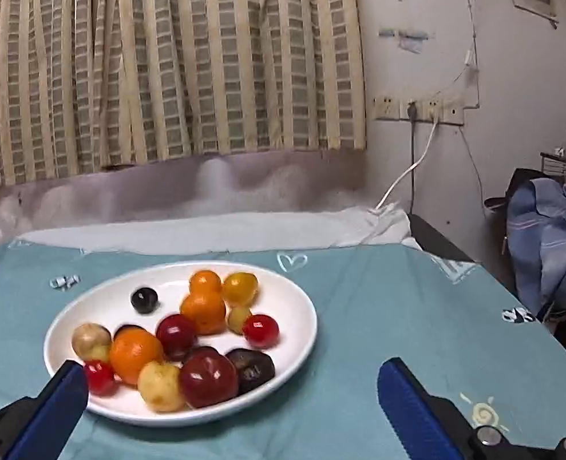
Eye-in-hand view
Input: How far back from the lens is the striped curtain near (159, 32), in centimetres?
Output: 89
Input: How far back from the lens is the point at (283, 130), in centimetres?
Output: 107
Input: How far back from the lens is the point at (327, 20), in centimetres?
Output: 92
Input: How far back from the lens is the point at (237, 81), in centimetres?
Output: 97
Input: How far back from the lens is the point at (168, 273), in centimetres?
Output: 41
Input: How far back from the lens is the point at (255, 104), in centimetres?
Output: 100
